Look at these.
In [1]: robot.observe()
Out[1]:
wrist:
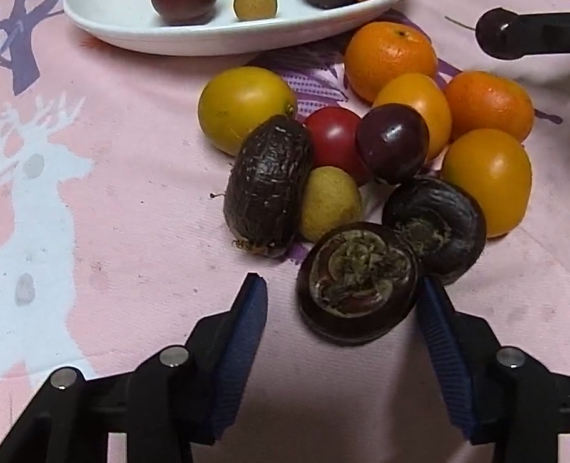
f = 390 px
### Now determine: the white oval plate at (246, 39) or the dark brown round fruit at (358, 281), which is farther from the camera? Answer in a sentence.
Of the white oval plate at (246, 39) and the dark brown round fruit at (358, 281), the one sitting further away is the white oval plate.

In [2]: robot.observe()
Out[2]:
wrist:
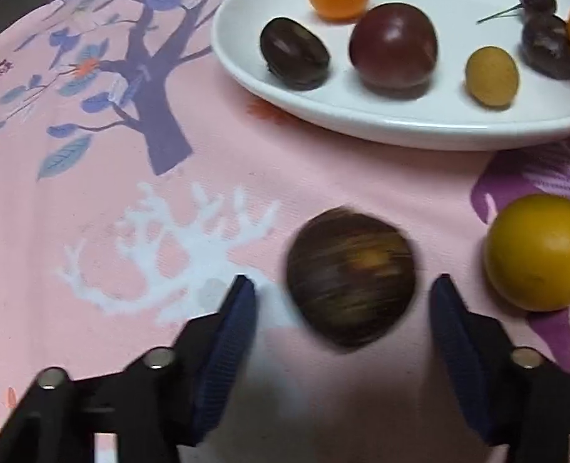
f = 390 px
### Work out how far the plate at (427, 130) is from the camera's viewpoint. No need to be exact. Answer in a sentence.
Measured from the camera, the plate at (427, 130) is 113 mm away.

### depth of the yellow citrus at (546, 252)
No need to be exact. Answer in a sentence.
The range from the camera to the yellow citrus at (546, 252) is 89 mm.

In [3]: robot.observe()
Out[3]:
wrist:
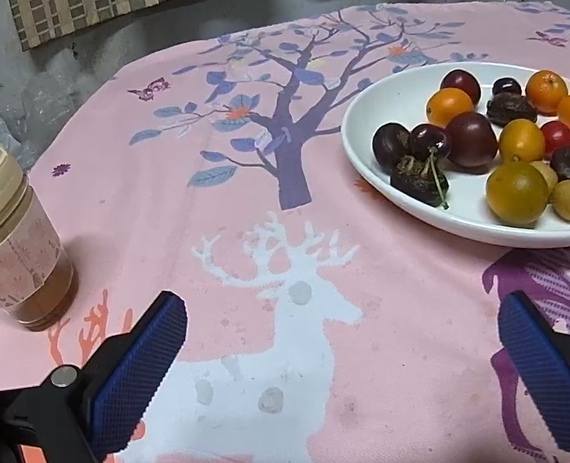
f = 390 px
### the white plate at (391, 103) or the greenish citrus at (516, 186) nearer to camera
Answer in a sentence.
Of the white plate at (391, 103) and the greenish citrus at (516, 186), the lower depth value goes to the greenish citrus.

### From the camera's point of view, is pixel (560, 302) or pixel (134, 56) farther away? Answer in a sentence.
Seen from the camera, of pixel (134, 56) and pixel (560, 302) the further one is pixel (134, 56).

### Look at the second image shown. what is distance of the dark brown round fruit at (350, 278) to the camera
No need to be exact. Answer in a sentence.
From the lens, the dark brown round fruit at (350, 278) is about 103 mm away.

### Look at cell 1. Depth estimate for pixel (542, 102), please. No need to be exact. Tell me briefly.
The distance between the lens and pixel (542, 102) is 182 mm.

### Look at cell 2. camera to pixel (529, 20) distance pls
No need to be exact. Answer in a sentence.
Relative to the camera, pixel (529, 20) sits at a depth of 148 mm.

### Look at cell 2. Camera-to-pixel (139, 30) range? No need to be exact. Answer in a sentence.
Relative to the camera, pixel (139, 30) sits at a depth of 287 mm.

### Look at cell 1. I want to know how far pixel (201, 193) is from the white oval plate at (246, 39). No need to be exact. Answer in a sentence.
The distance separating pixel (201, 193) and the white oval plate at (246, 39) is roughly 75 mm.

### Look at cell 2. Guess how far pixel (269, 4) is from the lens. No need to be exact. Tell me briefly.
Pixel (269, 4) lies at roughly 227 mm from the camera.

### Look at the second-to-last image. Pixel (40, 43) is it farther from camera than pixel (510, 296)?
Yes

